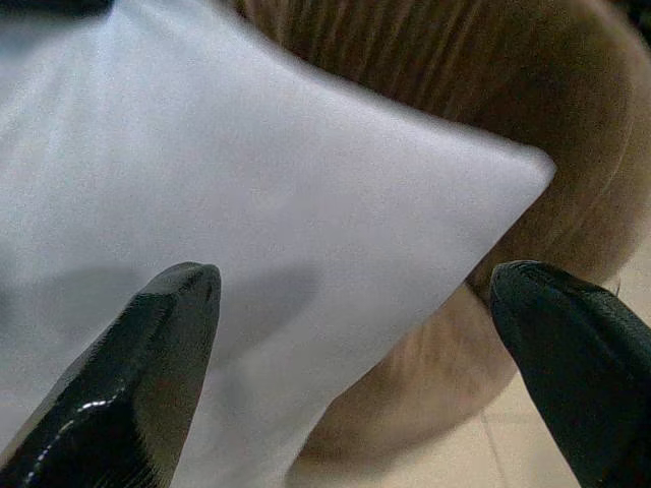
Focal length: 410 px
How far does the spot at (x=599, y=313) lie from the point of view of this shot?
0.070 metres.

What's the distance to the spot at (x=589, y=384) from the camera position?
0.071 metres.

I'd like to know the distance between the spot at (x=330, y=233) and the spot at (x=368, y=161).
0.036 metres.

